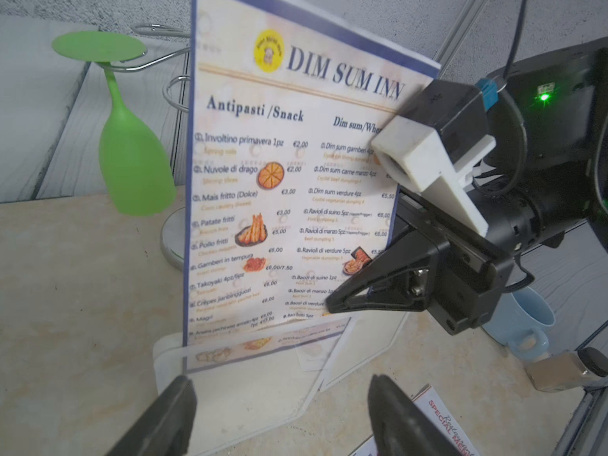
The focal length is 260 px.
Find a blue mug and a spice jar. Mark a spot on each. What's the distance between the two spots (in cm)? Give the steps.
Blue mug: pixel (524, 315), depth ≈ 48.1 cm
Spice jar: pixel (571, 369), depth ≈ 43.7 cm
Difference in the image plane ≈ 8.2 cm
Depth difference = 48.1 - 43.7 = 4.4 cm
Distance = √(difference in the image plane² + depth difference²) = √(8.2² + 4.4²) = 9.3 cm
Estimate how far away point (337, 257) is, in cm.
16.9
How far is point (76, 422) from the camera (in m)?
0.287
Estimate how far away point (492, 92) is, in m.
0.150
